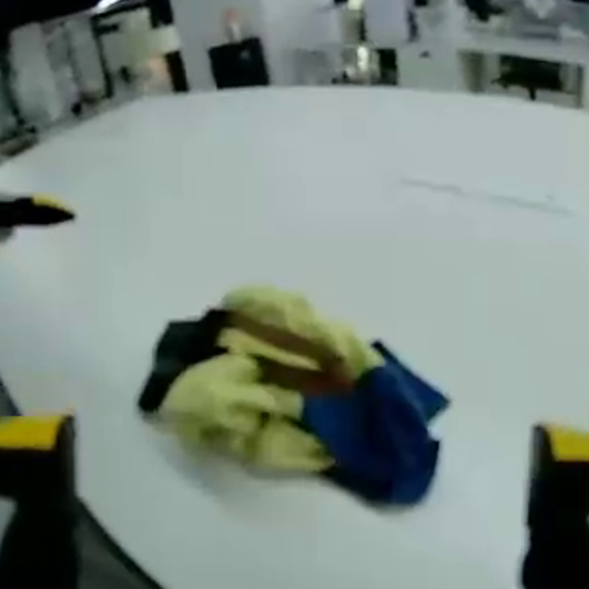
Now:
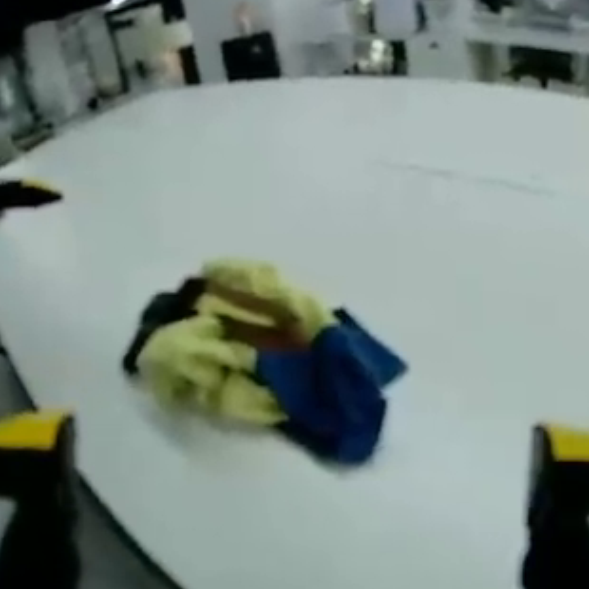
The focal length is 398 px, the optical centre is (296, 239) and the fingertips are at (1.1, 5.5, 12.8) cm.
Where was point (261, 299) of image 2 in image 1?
[298, 337]
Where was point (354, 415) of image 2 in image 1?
[408, 459]
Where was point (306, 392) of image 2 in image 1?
[356, 437]
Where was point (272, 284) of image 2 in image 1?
[308, 319]
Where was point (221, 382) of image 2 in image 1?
[259, 429]
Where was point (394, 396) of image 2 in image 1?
[442, 433]
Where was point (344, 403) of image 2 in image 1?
[399, 448]
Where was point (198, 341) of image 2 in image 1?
[235, 386]
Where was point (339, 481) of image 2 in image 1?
[392, 526]
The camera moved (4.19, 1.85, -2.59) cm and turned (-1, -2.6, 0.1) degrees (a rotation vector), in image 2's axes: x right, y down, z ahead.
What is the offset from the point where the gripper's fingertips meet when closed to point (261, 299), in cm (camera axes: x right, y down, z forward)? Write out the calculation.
In image 1: (298, 337)
Lens distortion: small
Without the rotation = (298, 337) rotated by (1, 2.6, -0.1) degrees = (316, 330)
Parallax in x = 316 − 261 = 55 px
Pixels from centre = 316 − 296 = 20 px
Depth = (focal length × move right − pixels from centre × move ahead) / parallax = (398 × 4.19 − 20 × (-2.59)) / 55 = (1667.62 − (-51.8)) / 55 = 1719.42 / 55 = 31.3 cm
Right of the camera = (x − centre x) × depth / focal length = (261 − 296) × 31.3 / 398 = -2.8 cm
Down from the camera = (y − centre y) × depth / focal length = (299 − 239) × 31.3 / 398 = 4.7 cm
Offset = (right, down, depth) − fingertips = (-2.8, 4.7, 31.3) − (1.1, 5.5, 12.8) = (-3.9, -0.8, 18.5) cm
If I closed now, would that point be between the fingertips? no
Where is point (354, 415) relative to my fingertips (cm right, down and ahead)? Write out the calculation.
In image 1: (408, 459)
Lens distortion: too large to triangulate
Depth ≈ 23.7 cm
Right of the camera ≈ 3.7 cm
Down from the camera ≈ 11.3 cm
Offset = (right, down, depth) − fingertips = (3.7, 11.3, 23.7) − (1.1, 5.5, 12.8) = (2.6, 5.8, 10.9) cm
If I closed now, would that point be between the fingertips? no
